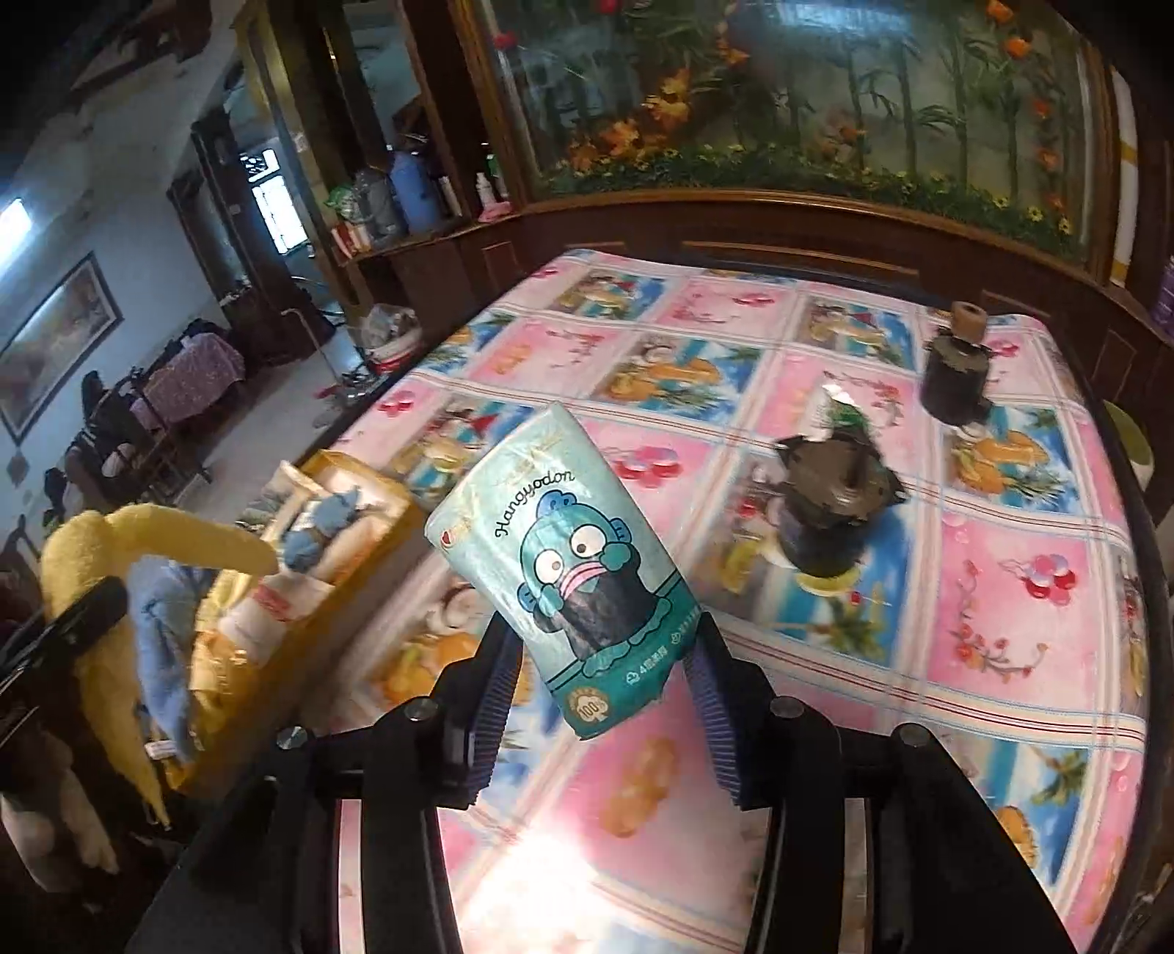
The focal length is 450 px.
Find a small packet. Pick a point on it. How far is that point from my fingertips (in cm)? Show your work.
Where the fingertips would meet: at (602, 629), depth ≈ 12.9 cm
Small packet: at (548, 534), depth ≈ 10.5 cm
Forward = object depth − fingertip depth = 10.5 − 12.9 = -2.4 cm
Right of the fingertips ≈ -1.3 cm
Down from the fingertips ≈ -3.0 cm
Distance = √(forward² + right² + down²) = √((-2.4)² + (-1.3)² + (-3.0)²) = 4.1 cm
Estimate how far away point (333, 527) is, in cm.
28.8
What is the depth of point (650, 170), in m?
1.040
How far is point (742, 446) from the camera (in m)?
0.311
